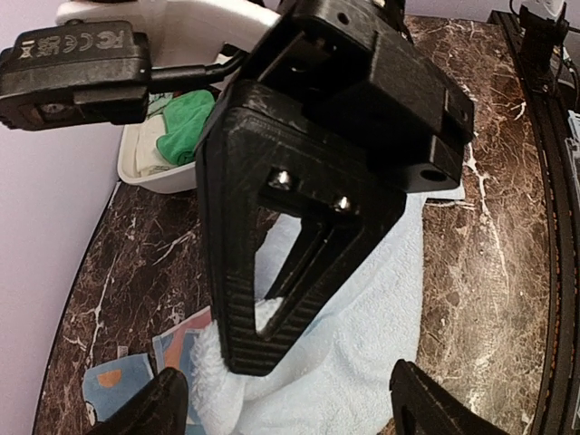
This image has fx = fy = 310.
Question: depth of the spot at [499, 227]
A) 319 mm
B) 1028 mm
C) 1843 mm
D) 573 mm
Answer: A

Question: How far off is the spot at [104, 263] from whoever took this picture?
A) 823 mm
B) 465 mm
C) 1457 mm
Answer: B

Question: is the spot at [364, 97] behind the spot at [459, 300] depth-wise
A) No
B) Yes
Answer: A

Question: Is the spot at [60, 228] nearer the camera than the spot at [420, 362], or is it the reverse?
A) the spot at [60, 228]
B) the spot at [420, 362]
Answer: B

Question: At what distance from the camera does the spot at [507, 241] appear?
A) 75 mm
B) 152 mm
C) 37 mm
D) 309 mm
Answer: D

